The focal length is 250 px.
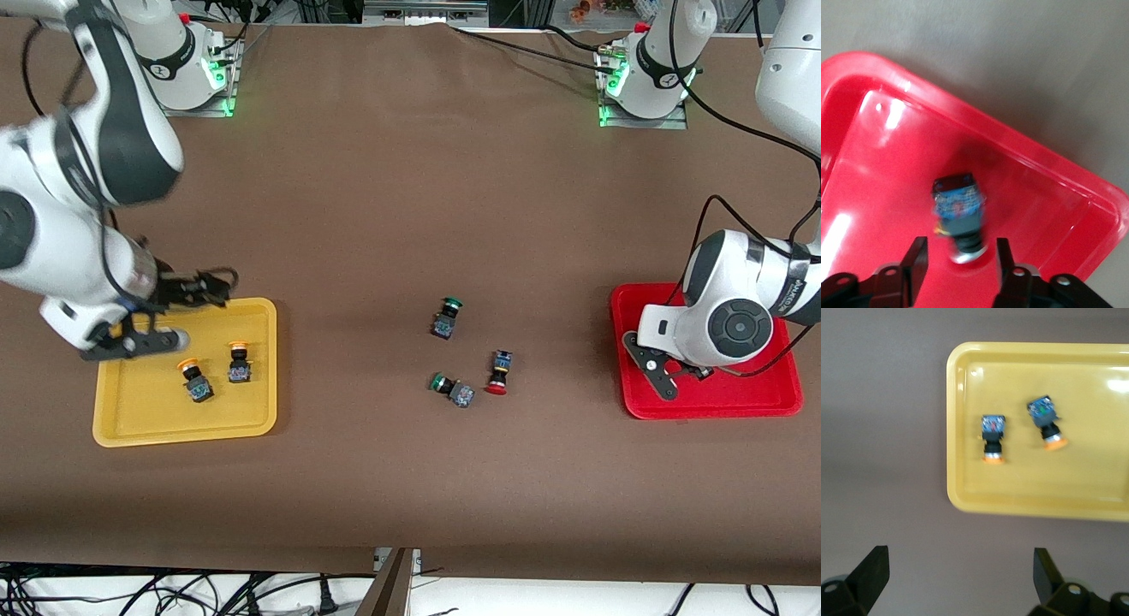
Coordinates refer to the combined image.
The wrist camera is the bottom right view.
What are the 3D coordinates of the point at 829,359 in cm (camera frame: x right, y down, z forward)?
(-24.0, -16.9, 41.1)

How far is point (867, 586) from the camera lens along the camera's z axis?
12.1 centimetres

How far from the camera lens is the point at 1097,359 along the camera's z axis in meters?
0.362

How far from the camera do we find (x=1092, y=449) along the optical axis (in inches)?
15.88

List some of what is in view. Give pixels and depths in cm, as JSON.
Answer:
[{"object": "yellow tray", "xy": [964, 422], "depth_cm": 41.4}]

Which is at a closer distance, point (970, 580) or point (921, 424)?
point (921, 424)

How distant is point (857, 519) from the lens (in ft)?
1.578

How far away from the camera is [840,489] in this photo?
468 mm

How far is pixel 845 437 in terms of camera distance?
0.442 meters

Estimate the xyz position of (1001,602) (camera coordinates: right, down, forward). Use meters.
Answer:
(0.054, 0.283, 0.494)

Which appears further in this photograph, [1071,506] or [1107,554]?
[1107,554]

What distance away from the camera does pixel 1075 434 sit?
400 mm

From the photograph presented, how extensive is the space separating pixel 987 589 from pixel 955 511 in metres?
0.177

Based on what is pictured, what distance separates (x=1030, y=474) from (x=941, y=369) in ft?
0.738

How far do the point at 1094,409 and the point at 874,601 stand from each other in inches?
15.19

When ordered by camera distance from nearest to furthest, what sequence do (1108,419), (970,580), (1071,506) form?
(1108,419) → (1071,506) → (970,580)

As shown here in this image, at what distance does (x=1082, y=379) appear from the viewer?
378 millimetres

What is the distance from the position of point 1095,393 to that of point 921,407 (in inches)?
11.06
